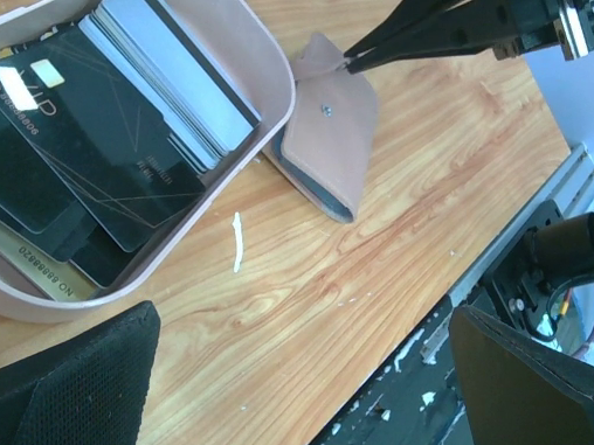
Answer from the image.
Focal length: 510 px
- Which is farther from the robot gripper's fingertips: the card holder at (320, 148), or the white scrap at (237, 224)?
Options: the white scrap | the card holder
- the card holder
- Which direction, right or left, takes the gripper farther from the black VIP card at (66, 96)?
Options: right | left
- right
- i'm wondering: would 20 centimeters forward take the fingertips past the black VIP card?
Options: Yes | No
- Yes
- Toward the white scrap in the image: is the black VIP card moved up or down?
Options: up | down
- down
